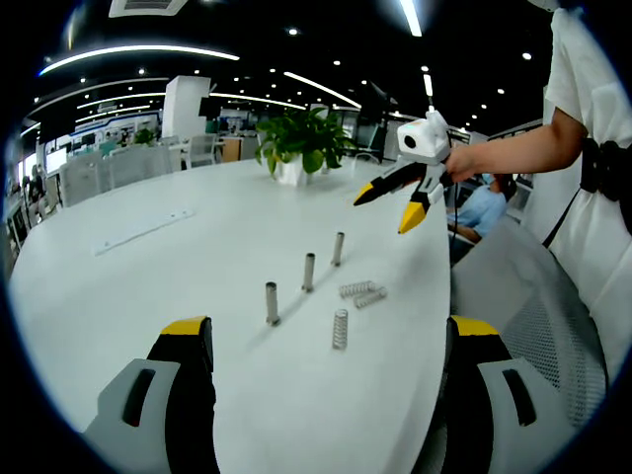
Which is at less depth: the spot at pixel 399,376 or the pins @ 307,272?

The spot at pixel 399,376, by the look of it.

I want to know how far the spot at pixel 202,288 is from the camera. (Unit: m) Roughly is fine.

It's 0.25 m away.

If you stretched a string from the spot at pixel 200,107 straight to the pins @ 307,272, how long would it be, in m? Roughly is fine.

Estimated: 4.06 m.

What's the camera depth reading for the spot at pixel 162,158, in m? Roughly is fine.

The camera is 0.80 m from the spot at pixel 162,158.

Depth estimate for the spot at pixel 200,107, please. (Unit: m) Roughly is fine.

Its depth is about 2.79 m.

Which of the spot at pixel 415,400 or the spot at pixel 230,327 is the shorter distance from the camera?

Going with the spot at pixel 415,400.

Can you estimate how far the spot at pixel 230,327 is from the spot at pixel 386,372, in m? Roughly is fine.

About 0.18 m.

